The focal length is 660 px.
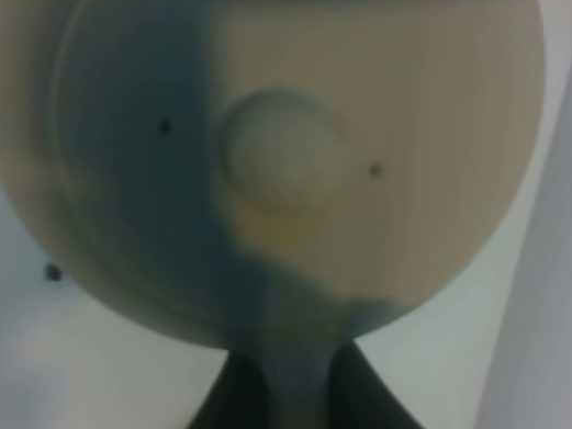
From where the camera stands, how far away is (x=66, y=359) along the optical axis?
217mm

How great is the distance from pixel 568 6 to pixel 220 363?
0.287m

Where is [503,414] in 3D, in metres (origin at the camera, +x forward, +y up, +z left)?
(0.517, -0.152, -0.165)

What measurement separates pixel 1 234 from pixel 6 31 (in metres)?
0.056

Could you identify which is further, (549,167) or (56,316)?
(549,167)

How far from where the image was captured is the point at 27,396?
211 mm

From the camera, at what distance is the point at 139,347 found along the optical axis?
0.785ft

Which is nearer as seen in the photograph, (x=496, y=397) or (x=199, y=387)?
(x=199, y=387)

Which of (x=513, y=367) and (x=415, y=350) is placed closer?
(x=415, y=350)

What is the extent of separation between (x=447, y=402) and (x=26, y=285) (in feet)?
1.155

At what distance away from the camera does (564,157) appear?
45.6 centimetres

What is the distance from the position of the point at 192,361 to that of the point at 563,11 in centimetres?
29.1

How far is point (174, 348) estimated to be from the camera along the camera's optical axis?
0.828ft

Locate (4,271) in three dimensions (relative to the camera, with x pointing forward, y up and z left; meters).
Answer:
(0.189, -0.016, 0.081)

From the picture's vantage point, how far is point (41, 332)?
0.206 meters

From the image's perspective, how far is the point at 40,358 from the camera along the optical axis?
20.9cm

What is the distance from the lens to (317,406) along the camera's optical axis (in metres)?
0.114

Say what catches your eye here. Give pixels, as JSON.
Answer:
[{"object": "brown teapot", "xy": [273, 147]}]
